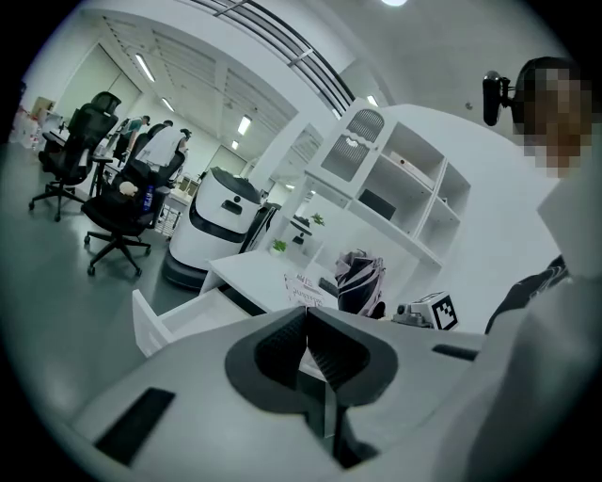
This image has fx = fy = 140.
In this photo, of point 306,361 and point 195,232, the one closer to the camera is point 306,361.
distance from point 306,361 to point 262,288 is roughly 284 mm
In camera coordinates, point 305,136 has a depth of 2229 mm.
By my estimate, point 281,123 is 2462 mm from the camera.
Looking at point 303,137 and point 262,288, the one further back is point 303,137.
Point 324,291 is at a depth of 754 mm.
